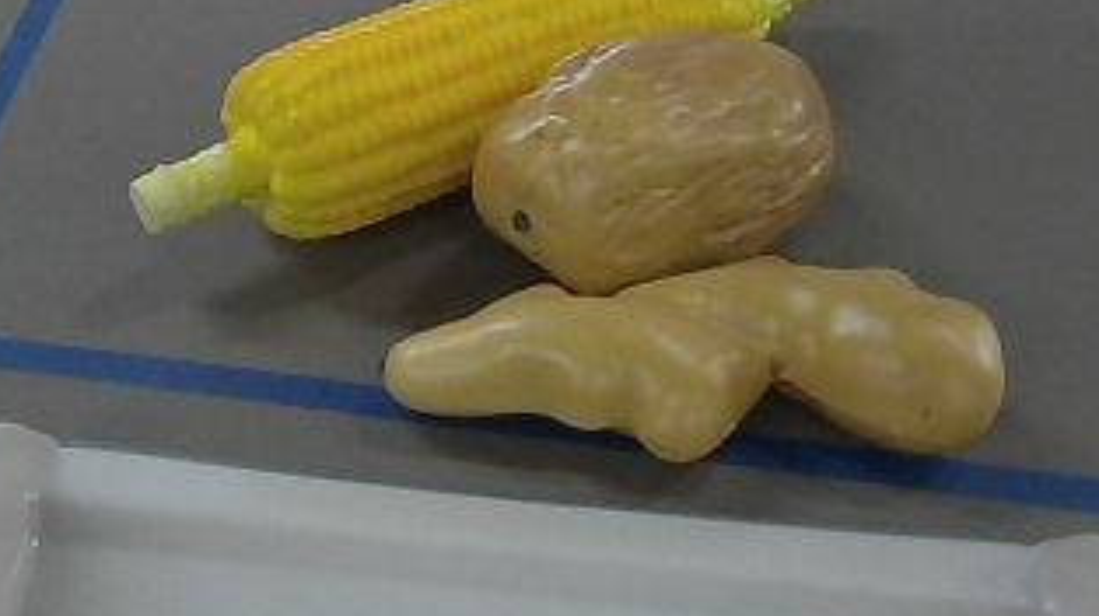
1. Can I get the width of the brown potato seen at (670, 155)? Give it in m. Digits only.
0.056
2. What is the maximum extent of the brown potato seen at (670, 155)? Give it in m. Digits only.
0.085
3. Give me the range from the camera to the yellow corn cob. Give it in m. Digits only.
0.386
